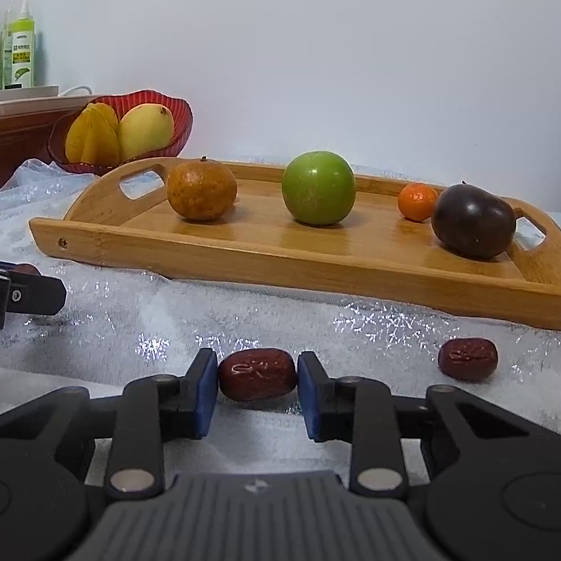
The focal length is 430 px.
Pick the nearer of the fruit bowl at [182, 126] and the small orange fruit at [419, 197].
The small orange fruit
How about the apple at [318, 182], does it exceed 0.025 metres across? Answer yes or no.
Yes
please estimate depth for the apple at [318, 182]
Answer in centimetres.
30.4 centimetres
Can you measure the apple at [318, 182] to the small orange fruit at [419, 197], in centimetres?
10.1 centimetres
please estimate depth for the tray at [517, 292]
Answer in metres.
0.195 metres
